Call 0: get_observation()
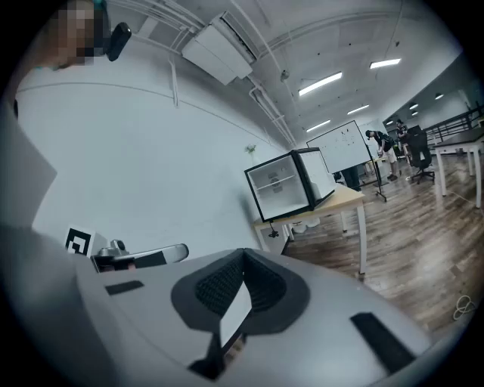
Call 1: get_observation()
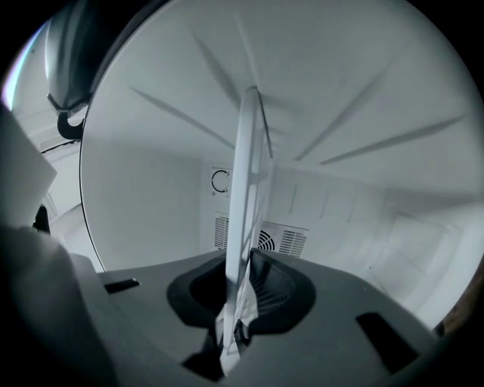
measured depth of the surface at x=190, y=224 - 0.26 m.
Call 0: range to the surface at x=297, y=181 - 0.94 m.
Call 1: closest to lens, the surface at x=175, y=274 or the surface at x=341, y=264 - The surface at x=175, y=274.
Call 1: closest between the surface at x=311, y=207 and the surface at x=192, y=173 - The surface at x=311, y=207.
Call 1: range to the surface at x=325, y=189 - 0.20 m.
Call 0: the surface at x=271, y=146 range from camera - 3.13 m.
